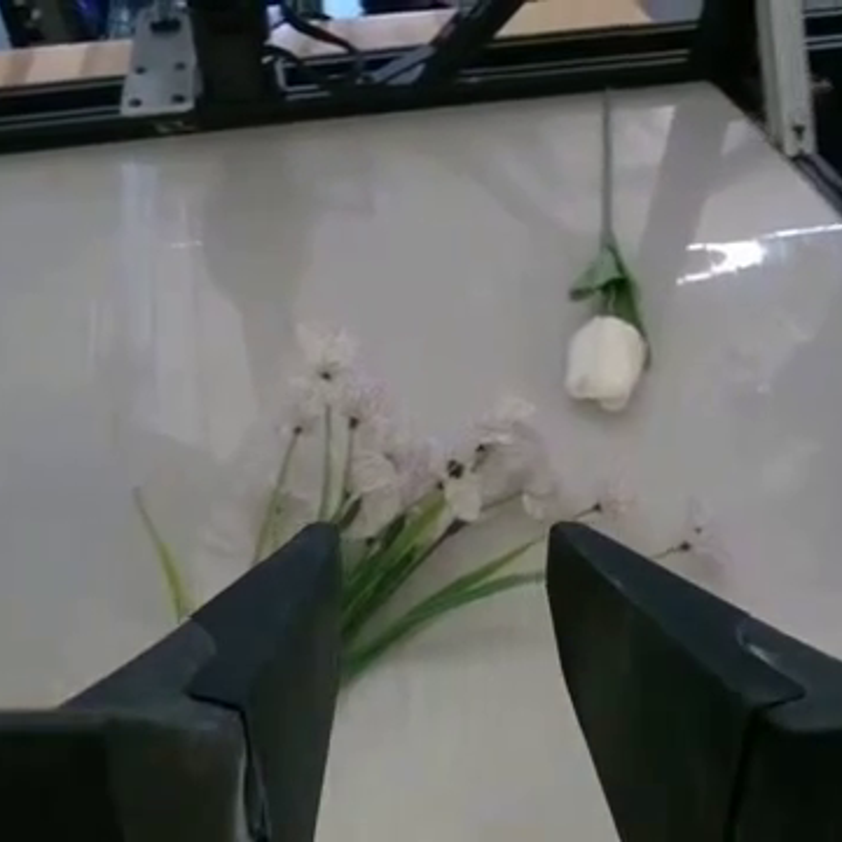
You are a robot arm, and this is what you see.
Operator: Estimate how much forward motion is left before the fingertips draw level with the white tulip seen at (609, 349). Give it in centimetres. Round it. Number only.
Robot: 26
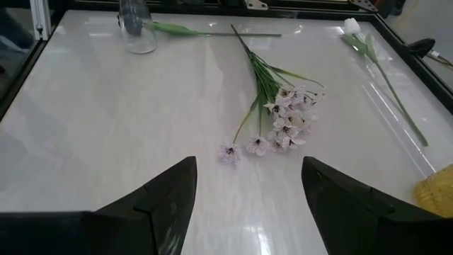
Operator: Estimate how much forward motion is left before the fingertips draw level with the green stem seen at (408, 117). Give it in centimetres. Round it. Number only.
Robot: 28
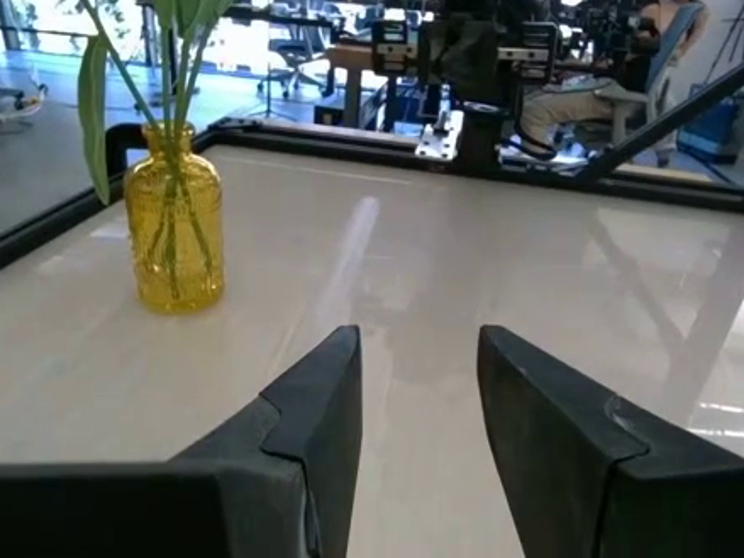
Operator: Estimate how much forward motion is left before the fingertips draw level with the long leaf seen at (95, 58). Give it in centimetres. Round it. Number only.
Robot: 27
